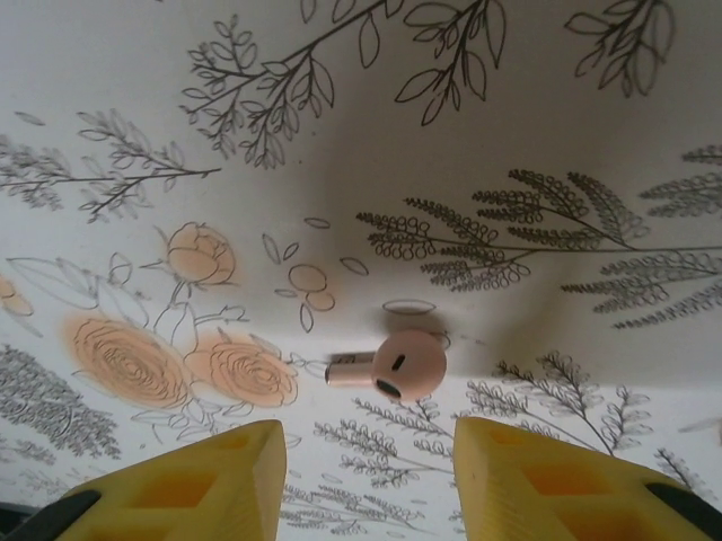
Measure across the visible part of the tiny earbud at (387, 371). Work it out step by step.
Real span ≈ 1.2 cm
Opposite edges: (377, 350), (402, 401)
Apparent span = √((402 − 377)² + (401 − 350)²) = 57 px
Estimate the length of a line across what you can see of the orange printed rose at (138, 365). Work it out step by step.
Real span ≈ 3.8 cm
Opposite edges: (73, 341), (186, 383)
Apparent span = √((186 − 73)² + (383 − 341)²) = 121 px
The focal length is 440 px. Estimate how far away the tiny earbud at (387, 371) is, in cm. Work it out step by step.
Depth = focal length × real span ÷ apparent span = 440 × 1.2 ÷ 57 = 9.3 cm
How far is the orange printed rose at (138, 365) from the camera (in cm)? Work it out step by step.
Depth = focal length × real span ÷ apparent span = 440 × 3.8 ÷ 121 = 13.8 cm
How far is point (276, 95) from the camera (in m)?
0.076
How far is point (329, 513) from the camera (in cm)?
16.1
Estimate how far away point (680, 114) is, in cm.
6.4
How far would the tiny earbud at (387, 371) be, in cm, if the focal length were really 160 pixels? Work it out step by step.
Depth = focal length × real span ÷ apparent span = 160 × 1.2 ÷ 57 = 3.4 cm
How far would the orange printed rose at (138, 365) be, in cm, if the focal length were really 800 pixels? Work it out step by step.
Depth = focal length × real span ÷ apparent span = 800 × 3.8 ÷ 121 = 25.1 cm
